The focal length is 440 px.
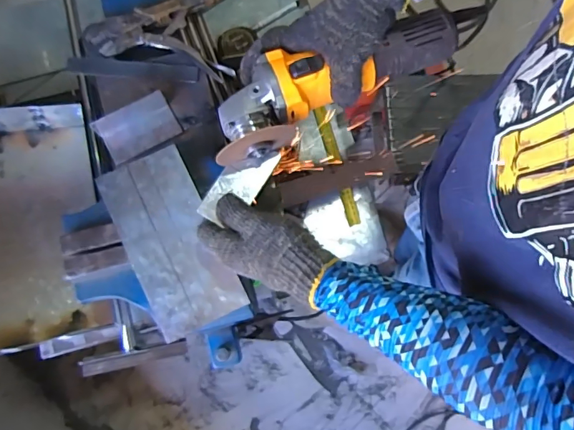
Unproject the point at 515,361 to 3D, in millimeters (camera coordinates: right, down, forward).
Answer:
(158, 102, 305)

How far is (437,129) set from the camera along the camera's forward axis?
967 millimetres

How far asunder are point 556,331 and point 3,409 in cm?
109.3

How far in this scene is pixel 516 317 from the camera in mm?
327

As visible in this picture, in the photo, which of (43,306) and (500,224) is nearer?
(500,224)

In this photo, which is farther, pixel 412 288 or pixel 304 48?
pixel 304 48

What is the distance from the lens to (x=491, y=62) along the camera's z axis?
1508 millimetres

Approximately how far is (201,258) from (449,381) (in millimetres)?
287

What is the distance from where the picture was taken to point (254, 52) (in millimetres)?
466

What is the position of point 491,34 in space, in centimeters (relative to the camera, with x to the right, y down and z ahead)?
(69.4, -61.2, 149.1)

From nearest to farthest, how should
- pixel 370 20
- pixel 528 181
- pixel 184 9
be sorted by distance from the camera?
pixel 528 181 < pixel 370 20 < pixel 184 9

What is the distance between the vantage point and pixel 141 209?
0.50m

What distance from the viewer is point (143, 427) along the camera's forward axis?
3.850ft

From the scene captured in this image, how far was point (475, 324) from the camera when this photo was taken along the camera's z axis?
0.33m

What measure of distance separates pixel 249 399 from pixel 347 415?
27.1cm

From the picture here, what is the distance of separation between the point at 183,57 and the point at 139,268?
1.018 ft

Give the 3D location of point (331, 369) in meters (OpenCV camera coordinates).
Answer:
(0.125, 0.434, 1.232)

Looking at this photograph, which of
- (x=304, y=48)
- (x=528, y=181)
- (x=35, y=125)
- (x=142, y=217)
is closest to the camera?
(x=528, y=181)

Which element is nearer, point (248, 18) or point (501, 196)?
point (501, 196)

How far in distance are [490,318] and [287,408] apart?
38.74 inches

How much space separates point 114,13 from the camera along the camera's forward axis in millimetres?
662

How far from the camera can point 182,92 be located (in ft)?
2.02

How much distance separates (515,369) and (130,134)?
528 millimetres
